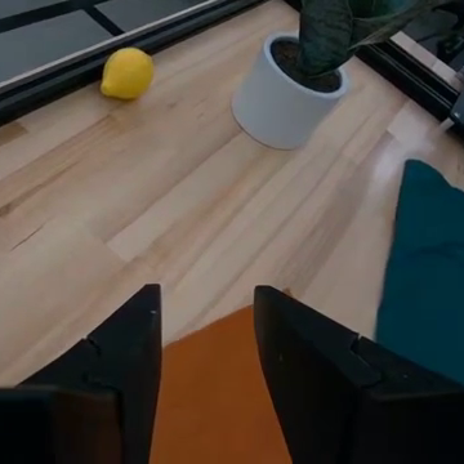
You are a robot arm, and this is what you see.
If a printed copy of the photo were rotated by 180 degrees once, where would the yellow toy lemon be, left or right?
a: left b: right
b: right
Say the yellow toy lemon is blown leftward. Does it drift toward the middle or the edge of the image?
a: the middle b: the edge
b: the edge
